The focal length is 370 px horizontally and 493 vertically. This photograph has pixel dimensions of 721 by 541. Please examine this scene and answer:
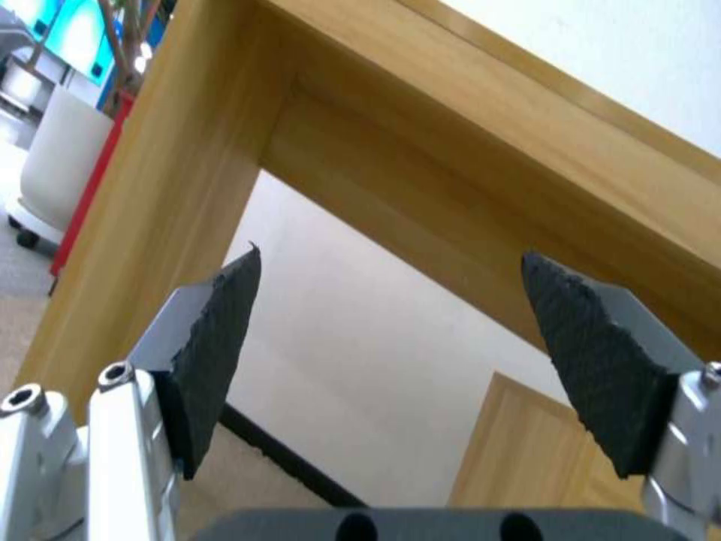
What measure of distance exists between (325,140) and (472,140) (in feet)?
1.335

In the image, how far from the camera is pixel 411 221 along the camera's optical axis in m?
0.834

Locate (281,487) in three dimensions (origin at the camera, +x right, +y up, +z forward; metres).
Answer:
(-0.222, -0.457, 1.019)

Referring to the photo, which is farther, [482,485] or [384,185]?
[384,185]

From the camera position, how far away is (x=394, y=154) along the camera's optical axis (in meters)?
0.831

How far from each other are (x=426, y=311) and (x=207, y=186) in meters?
0.675

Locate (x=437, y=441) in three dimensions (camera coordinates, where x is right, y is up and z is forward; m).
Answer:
(0.229, -0.381, 1.078)

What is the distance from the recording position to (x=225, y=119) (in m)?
0.687

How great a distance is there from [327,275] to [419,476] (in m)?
0.531

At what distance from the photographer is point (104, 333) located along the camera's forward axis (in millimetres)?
606

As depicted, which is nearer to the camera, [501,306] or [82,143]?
[501,306]

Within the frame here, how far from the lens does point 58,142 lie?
1.443 metres

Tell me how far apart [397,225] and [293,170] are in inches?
10.72

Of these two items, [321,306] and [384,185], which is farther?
[321,306]

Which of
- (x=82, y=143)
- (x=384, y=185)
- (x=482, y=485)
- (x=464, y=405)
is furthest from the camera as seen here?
(x=82, y=143)

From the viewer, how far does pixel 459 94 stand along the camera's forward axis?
19.32 inches

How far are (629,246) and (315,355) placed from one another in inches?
33.10

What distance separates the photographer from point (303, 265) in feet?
3.796

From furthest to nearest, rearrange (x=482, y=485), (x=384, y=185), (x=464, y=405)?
(x=464, y=405) > (x=384, y=185) > (x=482, y=485)

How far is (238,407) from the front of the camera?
1.144 metres

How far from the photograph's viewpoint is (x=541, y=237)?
0.744 metres

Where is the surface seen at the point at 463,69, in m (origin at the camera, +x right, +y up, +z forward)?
(0.141, 0.205, 0.494)

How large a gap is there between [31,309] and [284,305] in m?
0.664
